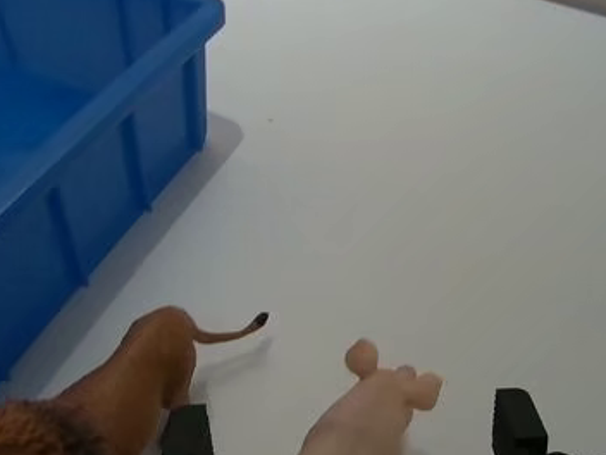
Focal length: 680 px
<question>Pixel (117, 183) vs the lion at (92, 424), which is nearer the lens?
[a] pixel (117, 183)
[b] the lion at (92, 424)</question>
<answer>b</answer>
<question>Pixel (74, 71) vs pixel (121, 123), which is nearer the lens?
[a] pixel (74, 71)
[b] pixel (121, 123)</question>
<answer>b</answer>
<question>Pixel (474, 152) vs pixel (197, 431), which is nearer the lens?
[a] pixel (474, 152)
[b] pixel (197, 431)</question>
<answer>b</answer>
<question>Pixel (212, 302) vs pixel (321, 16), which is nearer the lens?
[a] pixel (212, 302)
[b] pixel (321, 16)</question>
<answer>a</answer>
